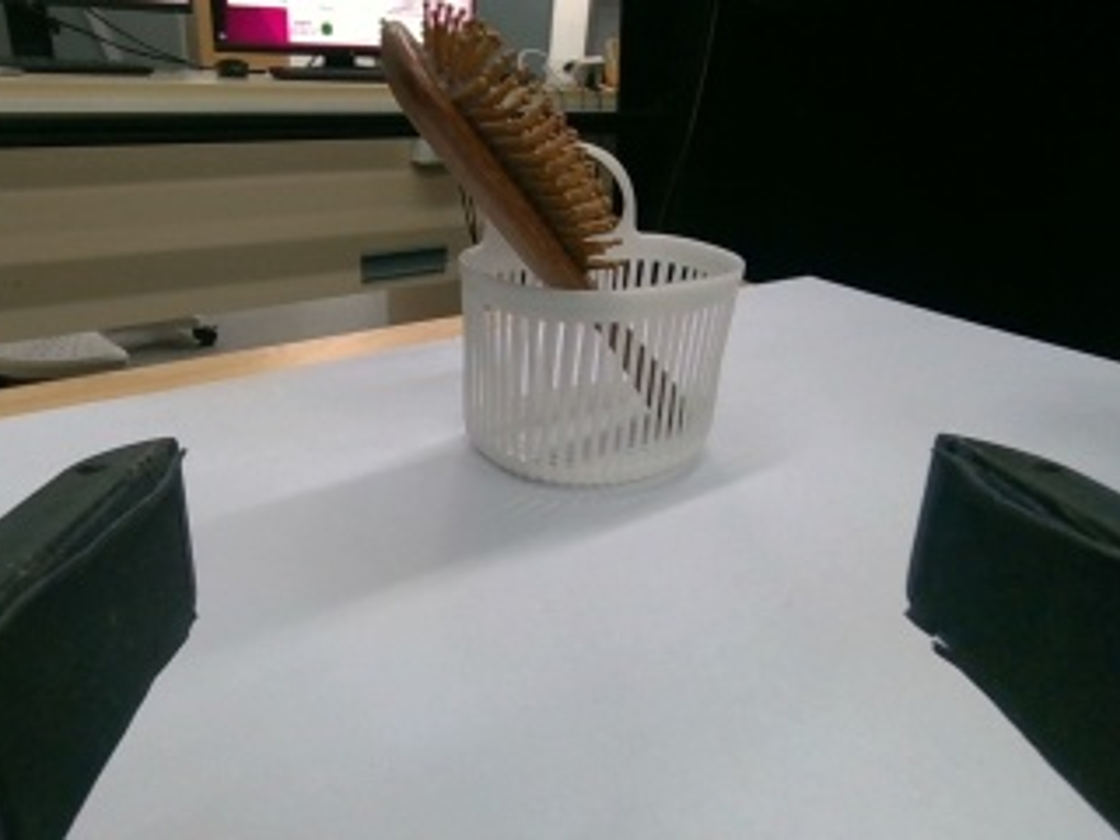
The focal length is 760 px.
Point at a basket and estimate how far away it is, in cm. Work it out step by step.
Position in the image: (593, 362)
Opposite edges: (463, 292), (724, 345)
Span in pixels = √((724 - 463)² + (345 - 292)²) = 266 px
Physical span ≈ 12.1 cm
Depth = focal length × physical span / span in pixels = 760 × 12.1 / 266 = 34.6 cm
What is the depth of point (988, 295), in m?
1.277
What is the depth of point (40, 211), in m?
1.257
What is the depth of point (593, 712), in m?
0.226
